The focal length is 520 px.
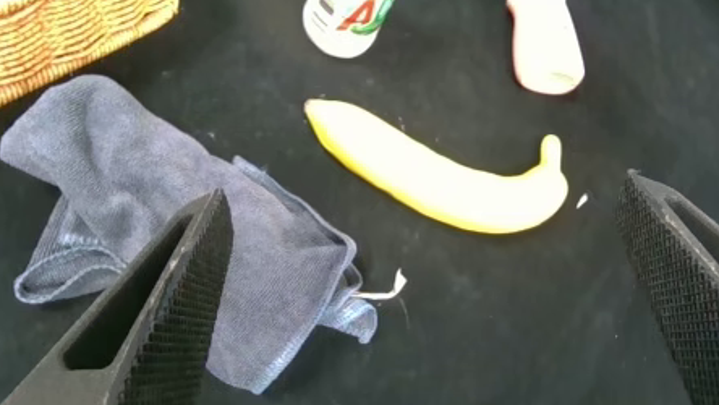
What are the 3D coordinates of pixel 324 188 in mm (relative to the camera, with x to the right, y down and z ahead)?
(-21, -8, 319)

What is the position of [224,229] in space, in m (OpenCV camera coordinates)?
(-0.030, 0.006, 0.118)

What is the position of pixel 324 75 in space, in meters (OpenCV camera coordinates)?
(-0.023, -0.086, 0.358)

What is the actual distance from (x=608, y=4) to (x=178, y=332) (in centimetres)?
51.7

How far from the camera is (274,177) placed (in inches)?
12.29

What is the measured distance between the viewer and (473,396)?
0.29 m

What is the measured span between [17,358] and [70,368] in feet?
0.66

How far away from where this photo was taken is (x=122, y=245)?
0.24 metres

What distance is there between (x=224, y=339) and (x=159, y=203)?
70 mm

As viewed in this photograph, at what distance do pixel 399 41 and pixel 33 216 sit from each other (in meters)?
0.26

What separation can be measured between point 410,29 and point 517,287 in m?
0.21

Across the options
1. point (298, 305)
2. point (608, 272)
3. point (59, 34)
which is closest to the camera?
point (298, 305)

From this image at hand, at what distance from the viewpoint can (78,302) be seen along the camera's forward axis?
0.25 metres

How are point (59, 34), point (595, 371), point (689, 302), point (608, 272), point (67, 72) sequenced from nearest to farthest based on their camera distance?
point (689, 302)
point (59, 34)
point (67, 72)
point (595, 371)
point (608, 272)

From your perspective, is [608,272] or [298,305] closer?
[298,305]

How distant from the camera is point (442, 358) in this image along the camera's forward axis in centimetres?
29.6

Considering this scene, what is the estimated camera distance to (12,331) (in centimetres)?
24.1

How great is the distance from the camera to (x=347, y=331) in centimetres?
26.4

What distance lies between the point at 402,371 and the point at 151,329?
224 mm

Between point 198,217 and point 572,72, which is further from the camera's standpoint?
point 572,72

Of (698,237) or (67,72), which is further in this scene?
(67,72)

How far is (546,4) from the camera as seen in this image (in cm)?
40.8

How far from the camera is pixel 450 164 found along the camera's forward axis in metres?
0.32
